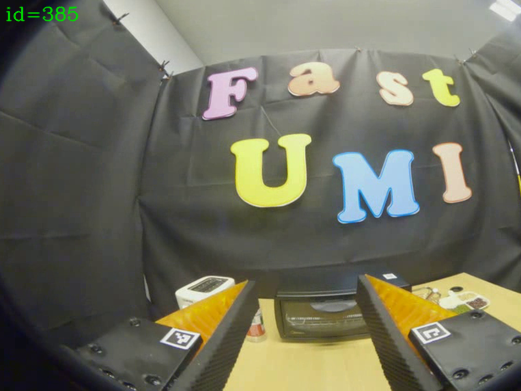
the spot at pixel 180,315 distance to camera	98 millimeters
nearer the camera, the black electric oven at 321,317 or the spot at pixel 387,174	the black electric oven at 321,317
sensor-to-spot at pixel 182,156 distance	1039 millimeters
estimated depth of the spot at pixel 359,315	439 millimeters
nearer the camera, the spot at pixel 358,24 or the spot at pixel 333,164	the spot at pixel 333,164
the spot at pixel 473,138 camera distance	693 millimeters
